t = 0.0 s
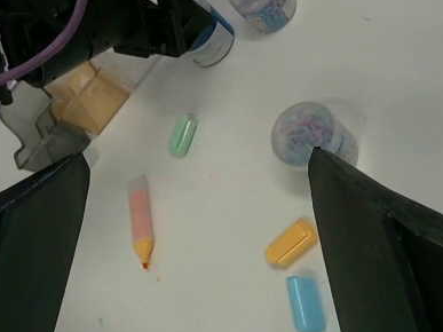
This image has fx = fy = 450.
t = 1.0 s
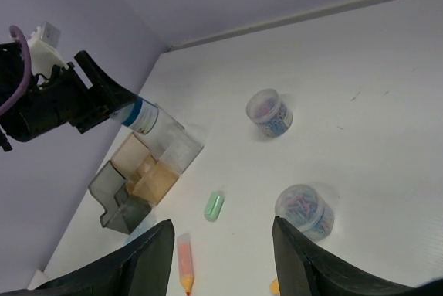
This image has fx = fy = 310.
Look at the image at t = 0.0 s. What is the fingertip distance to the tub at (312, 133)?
23.7 cm
